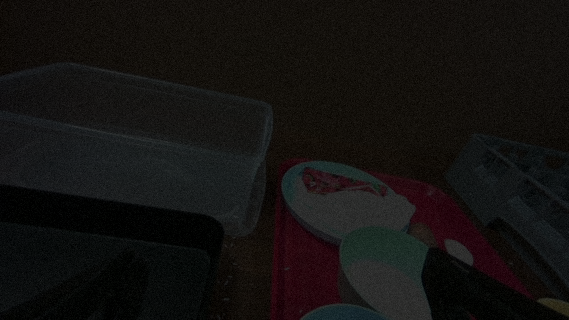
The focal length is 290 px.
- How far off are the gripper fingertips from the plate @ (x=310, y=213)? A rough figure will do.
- Close to 11 inches.
